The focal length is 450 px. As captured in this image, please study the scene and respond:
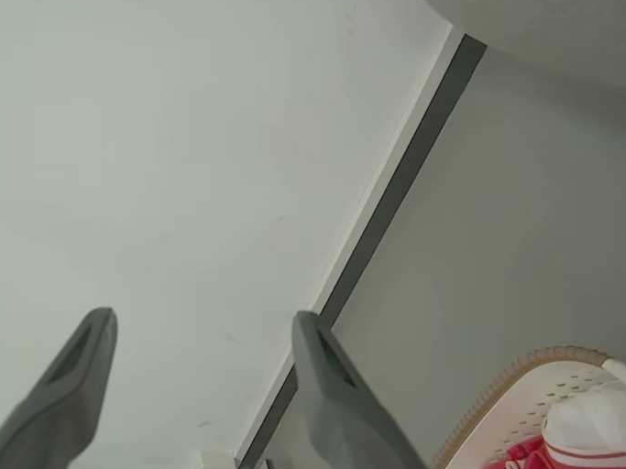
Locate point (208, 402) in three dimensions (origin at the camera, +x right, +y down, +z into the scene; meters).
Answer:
(-0.226, 0.372, 0.948)

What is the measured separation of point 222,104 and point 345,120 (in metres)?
0.189

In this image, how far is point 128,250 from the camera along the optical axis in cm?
71.1

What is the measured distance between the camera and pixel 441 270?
0.716 m

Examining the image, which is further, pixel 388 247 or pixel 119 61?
pixel 388 247

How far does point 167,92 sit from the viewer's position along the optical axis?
0.619 meters

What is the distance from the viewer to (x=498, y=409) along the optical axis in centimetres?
42.5

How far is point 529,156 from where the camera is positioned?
24.93 inches

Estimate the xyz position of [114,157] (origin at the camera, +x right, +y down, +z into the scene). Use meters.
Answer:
(-0.288, -0.117, 0.633)

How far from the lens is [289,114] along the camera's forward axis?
0.691 metres

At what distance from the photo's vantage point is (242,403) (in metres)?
0.981

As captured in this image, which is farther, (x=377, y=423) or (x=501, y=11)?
(x=501, y=11)

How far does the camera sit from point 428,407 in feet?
2.212

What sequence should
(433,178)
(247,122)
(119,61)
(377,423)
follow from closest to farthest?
(377,423)
(119,61)
(247,122)
(433,178)

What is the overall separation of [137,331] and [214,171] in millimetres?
344

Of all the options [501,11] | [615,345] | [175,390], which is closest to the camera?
[501,11]

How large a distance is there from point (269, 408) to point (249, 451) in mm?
160

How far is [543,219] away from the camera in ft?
1.955

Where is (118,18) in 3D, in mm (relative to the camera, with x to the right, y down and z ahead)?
(-241, -272, 557)

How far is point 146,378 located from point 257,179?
47.8 centimetres

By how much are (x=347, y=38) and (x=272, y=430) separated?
2.729 ft

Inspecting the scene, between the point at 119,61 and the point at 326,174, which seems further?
the point at 326,174

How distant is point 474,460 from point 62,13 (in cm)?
67.9
